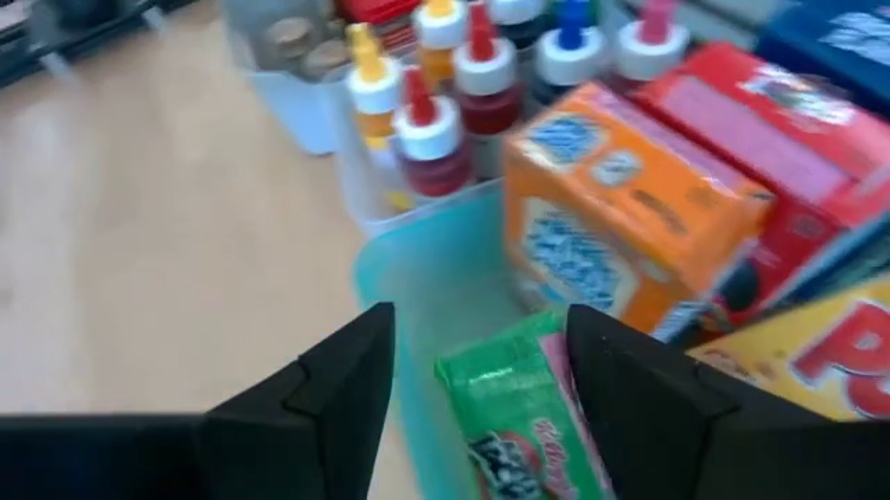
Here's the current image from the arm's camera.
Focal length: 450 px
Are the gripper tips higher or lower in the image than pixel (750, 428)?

higher

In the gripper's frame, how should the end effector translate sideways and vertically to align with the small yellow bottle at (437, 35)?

1.4 centimetres to the left and 7.7 centimetres up

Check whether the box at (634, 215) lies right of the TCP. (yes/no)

yes

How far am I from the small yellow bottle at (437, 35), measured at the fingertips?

~18.4 centimetres

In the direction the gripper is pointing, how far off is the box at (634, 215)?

~2.5 centimetres

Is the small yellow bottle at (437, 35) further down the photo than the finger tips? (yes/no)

no

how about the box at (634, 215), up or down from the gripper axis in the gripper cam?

up

